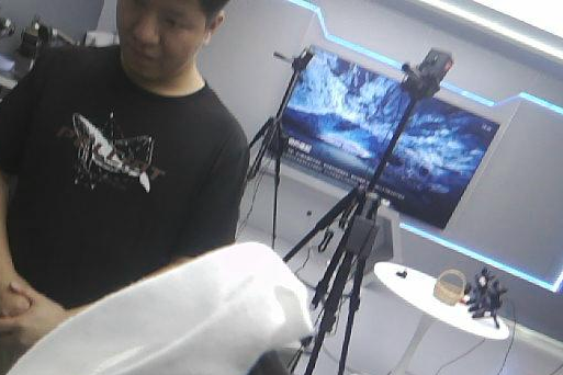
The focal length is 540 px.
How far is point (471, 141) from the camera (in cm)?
493.5
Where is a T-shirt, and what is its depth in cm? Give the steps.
Pixel: (131, 172)
Edge pixels: (65, 49), (158, 267)
Apparent size = √((158 - 65)² + (267 - 49)²) = 237 px
Real size ≈ 41.9 cm
Distance = focal length × real size / apparent size = 540 × 41.9 / 237 = 95.5 cm
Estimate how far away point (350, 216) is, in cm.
183.2
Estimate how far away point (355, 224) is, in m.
1.752
